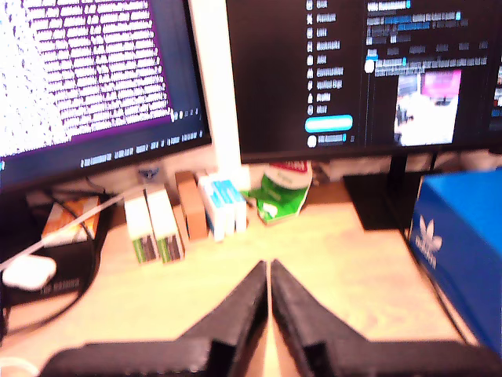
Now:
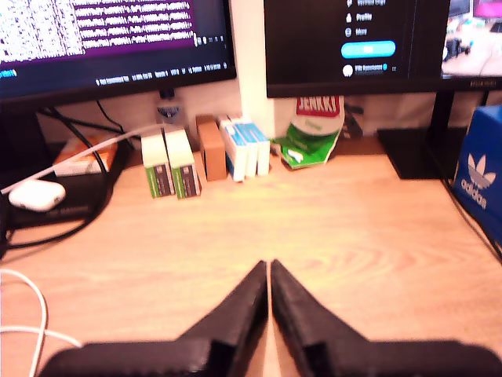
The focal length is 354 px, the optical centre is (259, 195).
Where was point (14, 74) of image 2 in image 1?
[3, 167]
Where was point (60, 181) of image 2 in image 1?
[51, 255]
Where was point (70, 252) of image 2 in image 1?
[67, 331]
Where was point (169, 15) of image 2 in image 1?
[146, 97]
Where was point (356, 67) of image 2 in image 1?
[319, 138]
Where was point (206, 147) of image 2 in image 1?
[187, 211]
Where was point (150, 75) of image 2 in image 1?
[131, 150]
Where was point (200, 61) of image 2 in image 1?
[178, 132]
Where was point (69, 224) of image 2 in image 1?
[62, 298]
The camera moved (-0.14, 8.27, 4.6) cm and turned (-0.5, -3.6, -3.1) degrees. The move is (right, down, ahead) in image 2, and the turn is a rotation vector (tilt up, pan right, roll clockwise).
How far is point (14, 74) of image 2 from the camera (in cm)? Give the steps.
In image 1: (3, 167)
Lens distortion: small
With the camera's turn undone = (3, 167) rotated by (0.5, 3.6, 3.1) degrees = (37, 152)
Parallax in y = 152 - 74 = 78 px
Pixels from centre = 152 - 195 = -43 px
Depth = (focal length * move down - pixels from centre * move ahead) / parallax = (354 * 8.27 - (-43) * 4.6) / 78 = (2927.58 - (-197.8)) / 78 = 3125.38 / 78 = 40.1 cm
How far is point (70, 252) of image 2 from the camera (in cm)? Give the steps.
In image 1: (67, 331)
Lens distortion: small
With the camera's turn undone = (67, 331) rotated by (0.5, 3.6, 3.1) degrees = (89, 314)
Parallax in y = 314 - 252 = 62 px
Pixels from centre = 314 - 195 = 119 px
Depth = (focal length * move down - pixels from centre * move ahead) / parallax = (354 * 8.27 - 119 * 4.6) / 62 = (2927.58 - 547.4) / 62 = 2380.18 / 62 = 38.4 cm
